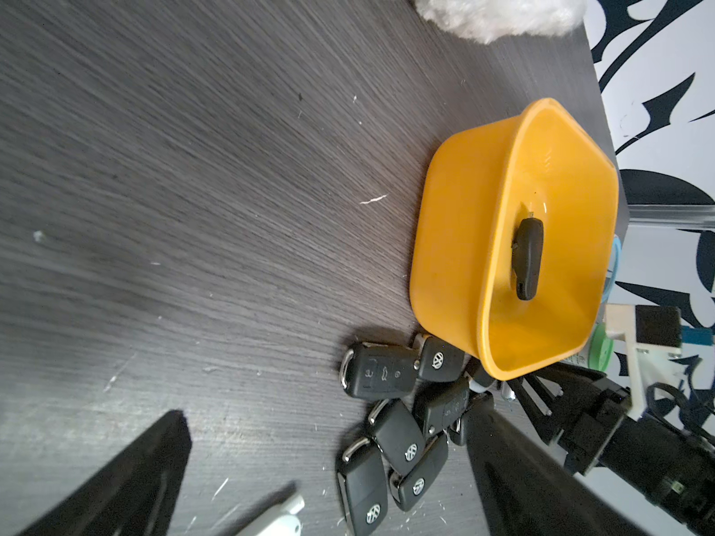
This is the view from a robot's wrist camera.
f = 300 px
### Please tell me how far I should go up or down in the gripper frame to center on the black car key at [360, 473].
down: 12.3 cm

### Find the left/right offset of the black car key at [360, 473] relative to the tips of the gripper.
right: 2.4 cm

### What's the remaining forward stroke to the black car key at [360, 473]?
5.6 cm

